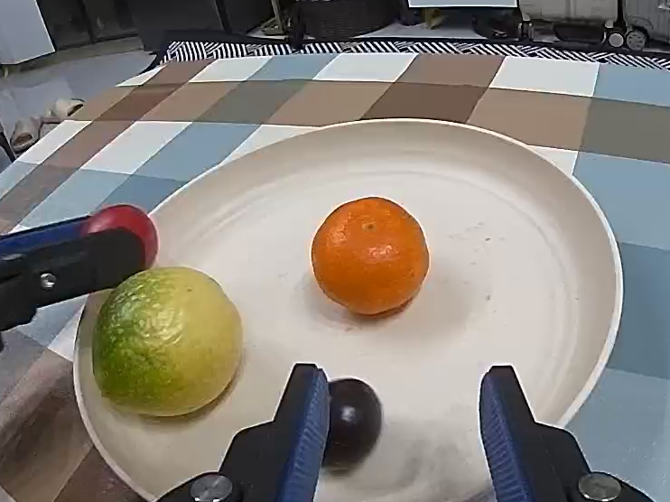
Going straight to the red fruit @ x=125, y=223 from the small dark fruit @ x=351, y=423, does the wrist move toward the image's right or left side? Left
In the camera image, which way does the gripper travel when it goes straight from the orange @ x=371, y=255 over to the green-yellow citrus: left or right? Left
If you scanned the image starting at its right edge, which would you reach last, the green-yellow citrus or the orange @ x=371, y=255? The green-yellow citrus
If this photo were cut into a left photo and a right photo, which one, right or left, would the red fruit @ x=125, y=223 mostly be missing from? Right
